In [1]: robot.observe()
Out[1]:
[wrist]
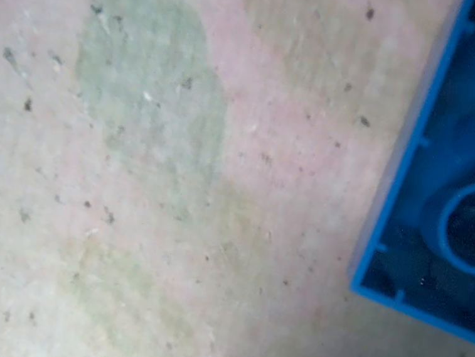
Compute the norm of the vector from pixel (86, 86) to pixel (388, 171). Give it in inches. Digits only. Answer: 2.7
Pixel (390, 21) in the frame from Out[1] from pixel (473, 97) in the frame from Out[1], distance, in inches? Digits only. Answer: 0.8
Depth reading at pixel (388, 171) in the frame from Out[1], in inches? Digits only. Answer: 3.1
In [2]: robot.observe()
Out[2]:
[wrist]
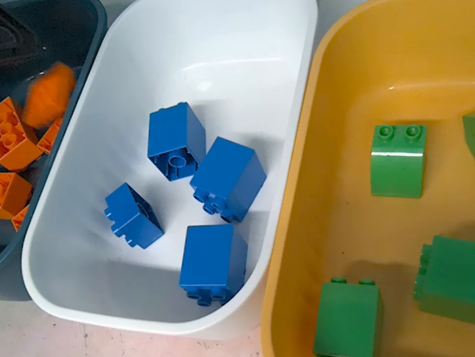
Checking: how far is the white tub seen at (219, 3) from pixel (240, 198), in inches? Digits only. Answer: 5.8
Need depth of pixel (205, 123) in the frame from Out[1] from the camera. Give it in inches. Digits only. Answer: 3.8
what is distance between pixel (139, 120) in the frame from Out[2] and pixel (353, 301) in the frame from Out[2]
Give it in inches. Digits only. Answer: 9.3
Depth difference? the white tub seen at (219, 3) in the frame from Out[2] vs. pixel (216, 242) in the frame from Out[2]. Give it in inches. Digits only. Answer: 3.5
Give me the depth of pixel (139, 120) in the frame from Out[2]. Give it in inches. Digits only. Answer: 14.7
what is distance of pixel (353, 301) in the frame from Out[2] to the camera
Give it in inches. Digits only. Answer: 8.6
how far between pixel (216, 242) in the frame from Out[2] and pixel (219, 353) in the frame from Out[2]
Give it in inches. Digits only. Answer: 2.7
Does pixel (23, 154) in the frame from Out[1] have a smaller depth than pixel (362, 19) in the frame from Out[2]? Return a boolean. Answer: True
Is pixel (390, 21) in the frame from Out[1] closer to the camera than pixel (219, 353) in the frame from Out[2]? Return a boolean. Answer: True
